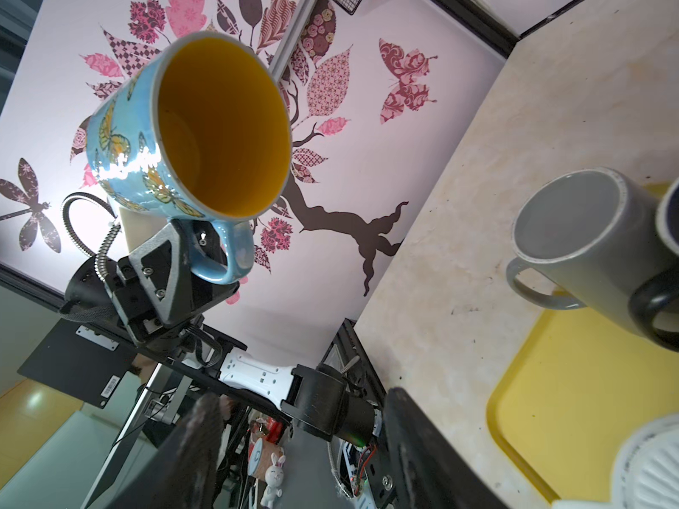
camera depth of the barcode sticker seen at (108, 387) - 72 cm.
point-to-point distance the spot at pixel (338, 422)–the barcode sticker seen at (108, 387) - 71 cm.
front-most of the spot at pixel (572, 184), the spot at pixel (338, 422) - The spot at pixel (572, 184).
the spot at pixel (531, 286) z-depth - 37 cm.
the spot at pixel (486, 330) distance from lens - 39 cm.
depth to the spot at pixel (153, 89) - 11 cm.
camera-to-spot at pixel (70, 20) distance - 53 cm.
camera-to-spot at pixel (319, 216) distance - 72 cm.
